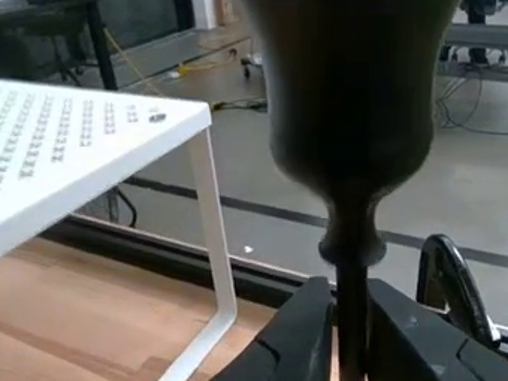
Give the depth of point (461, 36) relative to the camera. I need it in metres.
Somewhere near 2.6 meters.
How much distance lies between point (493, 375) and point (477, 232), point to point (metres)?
Approximately 2.0 meters.
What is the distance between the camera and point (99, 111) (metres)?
Around 0.3 meters.
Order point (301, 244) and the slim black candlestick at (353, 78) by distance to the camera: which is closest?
That's the slim black candlestick at (353, 78).
